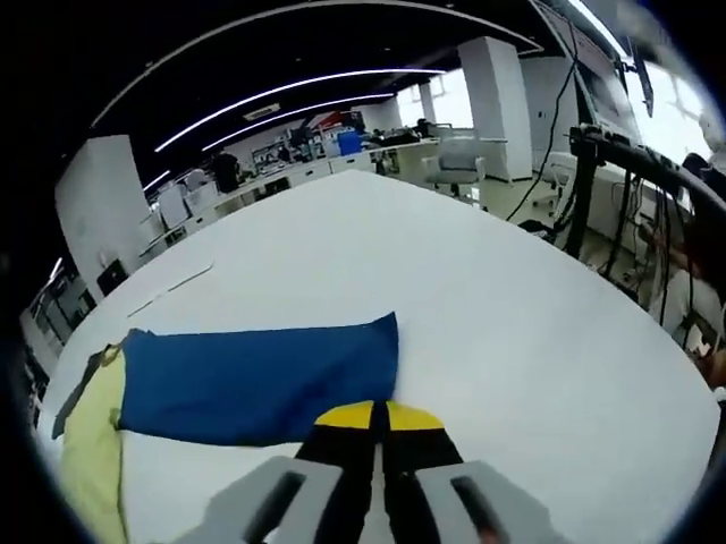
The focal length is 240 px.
Tell me the distance from the camera to the chair at [453, 176].
a. 2.06 m b. 1.16 m c. 0.65 m
Answer: a
Using depth, how far is the blue sleeve at [250, 374] from the chair at [453, 176]?
a. 1.23 m b. 2.39 m
Answer: b
Give the depth of the blue sleeve at [250, 374] relative to the camera.
a. 0.08 m b. 0.15 m
Answer: b
Please verify whether the lens is less than 0.2 m from the point at [376, 204].
a. Yes b. No
Answer: b
9 m — is the point at [252, 105] closer than that to the camera?
a. No b. Yes
Answer: b
From the camera, how far is the point at [335, 239]?
a. 0.17 m b. 0.09 m c. 0.05 m d. 0.32 m
Answer: d
